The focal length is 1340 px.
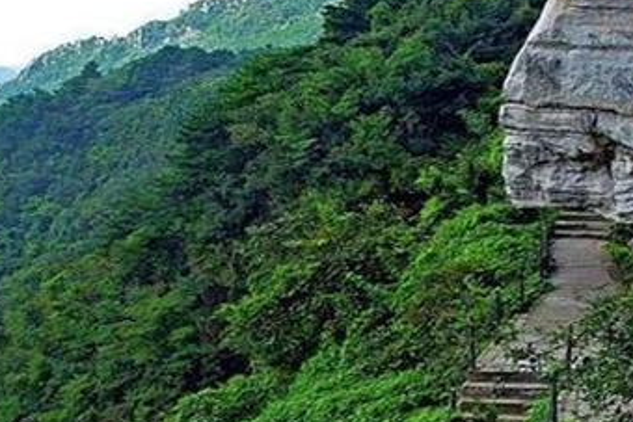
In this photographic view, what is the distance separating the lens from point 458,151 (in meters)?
23.8

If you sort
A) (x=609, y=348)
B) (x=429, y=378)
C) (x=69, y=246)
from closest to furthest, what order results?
1. (x=609, y=348)
2. (x=429, y=378)
3. (x=69, y=246)

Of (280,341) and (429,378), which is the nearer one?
(429,378)

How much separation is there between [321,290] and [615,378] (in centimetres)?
1033

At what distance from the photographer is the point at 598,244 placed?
1994 centimetres

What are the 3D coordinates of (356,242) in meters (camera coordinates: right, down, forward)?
(0.58, 0.46, 19.49)

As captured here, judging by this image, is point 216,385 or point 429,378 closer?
point 429,378

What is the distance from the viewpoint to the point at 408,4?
32228 millimetres

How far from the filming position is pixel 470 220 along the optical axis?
2049 centimetres

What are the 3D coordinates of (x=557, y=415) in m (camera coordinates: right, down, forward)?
(2.20, 1.87, 12.22)

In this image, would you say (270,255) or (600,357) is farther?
(270,255)

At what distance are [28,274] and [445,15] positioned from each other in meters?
20.5

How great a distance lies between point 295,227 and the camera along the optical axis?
21.1 metres

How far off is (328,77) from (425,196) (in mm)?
4624

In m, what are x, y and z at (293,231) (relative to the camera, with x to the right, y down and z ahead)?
(-0.36, 0.32, 21.02)

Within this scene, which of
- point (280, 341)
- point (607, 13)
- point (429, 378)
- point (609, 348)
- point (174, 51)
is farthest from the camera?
point (174, 51)

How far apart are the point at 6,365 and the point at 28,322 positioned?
247cm

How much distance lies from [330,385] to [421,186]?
753 centimetres

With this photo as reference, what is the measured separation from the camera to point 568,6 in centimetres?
1178

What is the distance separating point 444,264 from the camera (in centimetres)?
1805

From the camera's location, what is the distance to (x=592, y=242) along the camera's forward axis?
2011cm

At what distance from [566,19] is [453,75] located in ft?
43.9

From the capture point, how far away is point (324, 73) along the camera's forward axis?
1089 inches
